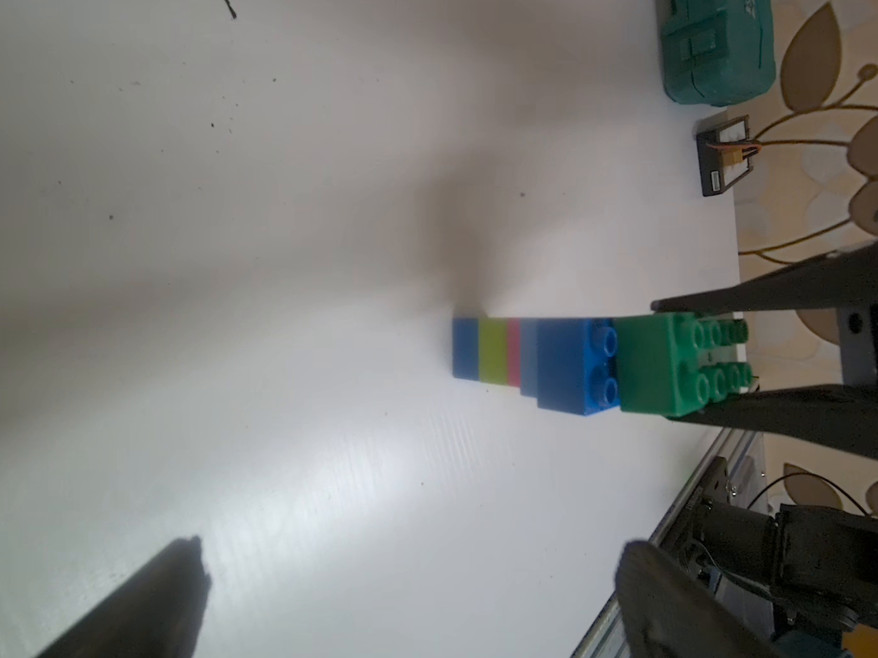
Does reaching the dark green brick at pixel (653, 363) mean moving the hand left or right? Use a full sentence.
With respect to the fingers, the dark green brick at pixel (653, 363) is located on the right.

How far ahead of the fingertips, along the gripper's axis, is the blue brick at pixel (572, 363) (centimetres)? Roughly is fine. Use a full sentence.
Ignoring sideways offset, the blue brick at pixel (572, 363) is ahead of the fingertips along the gripper's axis by 8 cm.

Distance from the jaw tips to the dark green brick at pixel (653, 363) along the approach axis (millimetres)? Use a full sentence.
The forward offset of the dark green brick at pixel (653, 363) from the gripper's fingertips along the gripper's pointing direction is 65 mm.

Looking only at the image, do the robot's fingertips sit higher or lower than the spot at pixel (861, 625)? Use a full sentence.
The robot's fingertips are higher in the image.

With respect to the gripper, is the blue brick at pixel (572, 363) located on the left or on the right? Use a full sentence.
Compared with the jaws, the blue brick at pixel (572, 363) is off to the right.

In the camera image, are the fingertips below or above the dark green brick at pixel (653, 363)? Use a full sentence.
In the camera image, the fingertips are below the dark green brick at pixel (653, 363).

